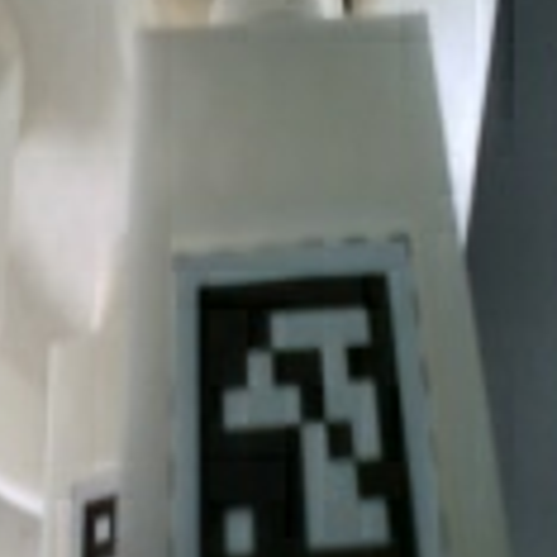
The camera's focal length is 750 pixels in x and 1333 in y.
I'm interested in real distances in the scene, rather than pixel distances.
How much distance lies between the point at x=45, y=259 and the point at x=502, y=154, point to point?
roughly 10.6 cm
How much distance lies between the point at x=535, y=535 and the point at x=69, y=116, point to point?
roughly 15.1 cm
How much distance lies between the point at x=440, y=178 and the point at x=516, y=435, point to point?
roughly 14.1 cm
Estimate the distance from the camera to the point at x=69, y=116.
roughly 15.7 cm
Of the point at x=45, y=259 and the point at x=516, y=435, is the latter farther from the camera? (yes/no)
yes
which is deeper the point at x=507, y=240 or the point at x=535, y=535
the point at x=535, y=535
